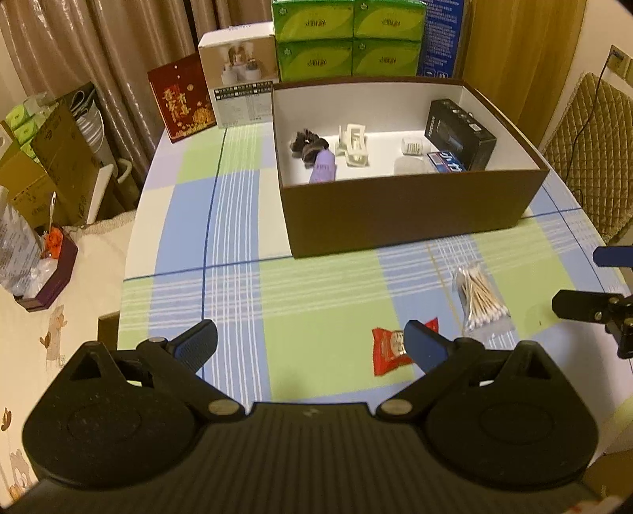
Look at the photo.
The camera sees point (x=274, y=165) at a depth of 44.6 cm.
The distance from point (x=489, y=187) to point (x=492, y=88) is 61.6 cm.
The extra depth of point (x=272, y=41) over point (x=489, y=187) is 10.0 cm.
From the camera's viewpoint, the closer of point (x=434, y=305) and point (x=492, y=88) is point (x=434, y=305).
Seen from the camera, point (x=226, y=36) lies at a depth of 38.5 cm.
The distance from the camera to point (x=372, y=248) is 35.7 cm.
